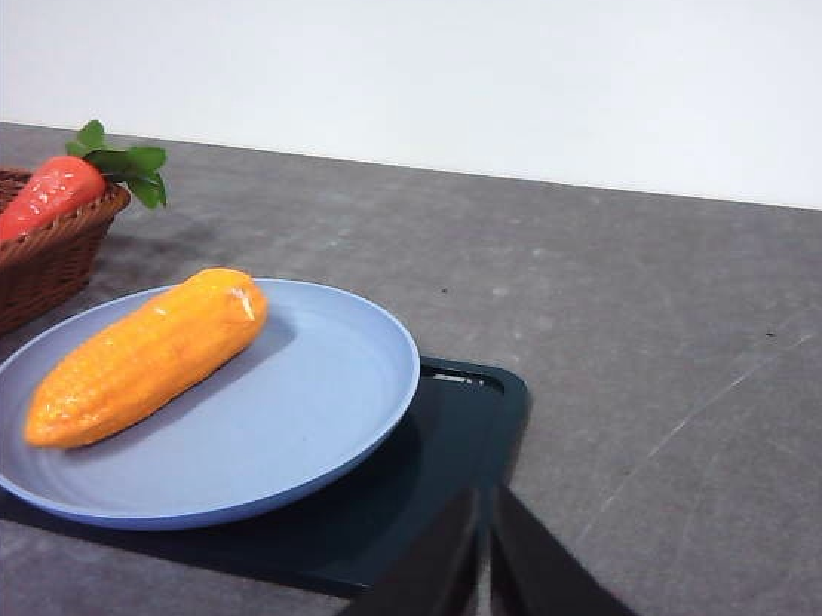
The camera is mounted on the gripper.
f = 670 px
Is the yellow-orange corn's width bigger than 10 centimeters?
No
what's the real distance the blue plate located at (307,420) to the yellow-orange corn located at (147,356)
Measure in cm. No need to be exact.
About 8 centimeters
Depth estimate for the flat black tray, please. Measure in cm. No need to be exact.
About 32 centimeters
The yellow-orange corn length? Measure in cm. No need to be exact.
About 13 centimeters
